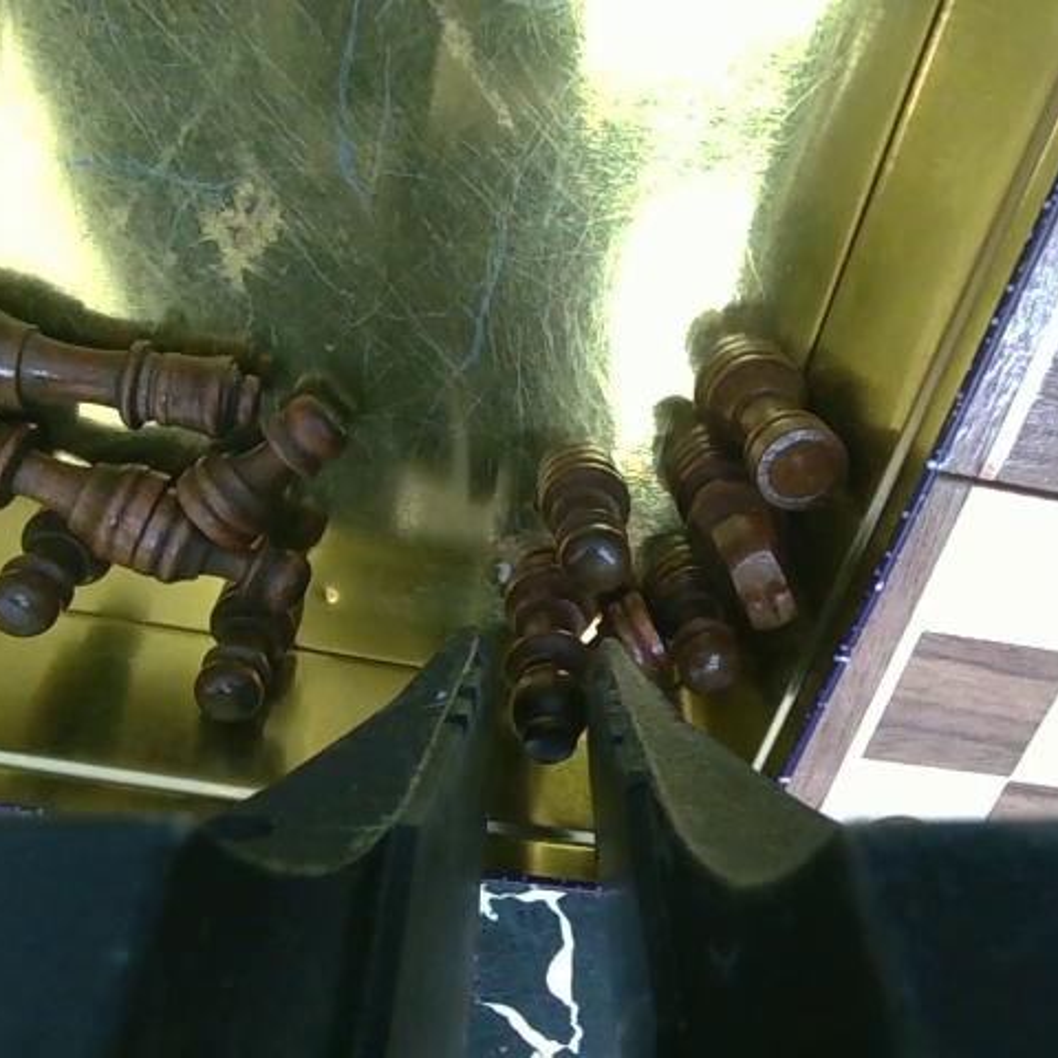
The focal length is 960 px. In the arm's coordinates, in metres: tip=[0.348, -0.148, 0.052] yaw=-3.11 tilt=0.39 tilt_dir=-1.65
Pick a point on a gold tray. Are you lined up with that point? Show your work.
Gold tray: pixel (448, 192)
Where the gripper would land: (536, 651)
Error right in the picture ≈ -0.012 m
Error up in the picture ≈ 0.064 m
Picture right, in the arm's axes = (cos(yaw), sin(yaw)) = (cos(-3.11), sin(-3.11)) = (-1.000, -0.032)
Picture up, in the arm's axes = (-sin(yaw), cos(yaw)) = (0.032, -1.000)
Move = error right × picture right + error up × picture up = -0.012 × (-1.000, -0.032) + 0.064 × (0.032, -1.000) = (0.014, -0.064) m
New position = tip + move = (0.348, -0.148) + (0.014, -0.064) = (0.362, -0.212) m
Length of the move = √(0.014² + (-0.064)²) = 0.066 m
Lined up (within 0.02 m)? 0.066 ≥ 0.02, so no
